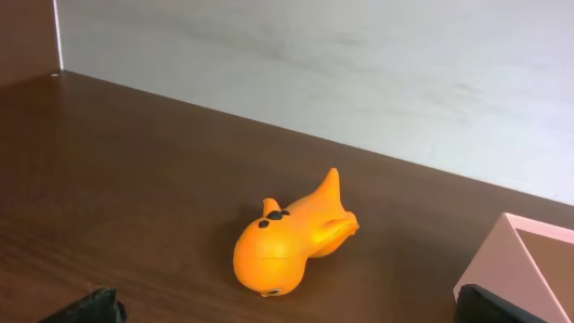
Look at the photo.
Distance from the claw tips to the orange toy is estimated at 21 centimetres.
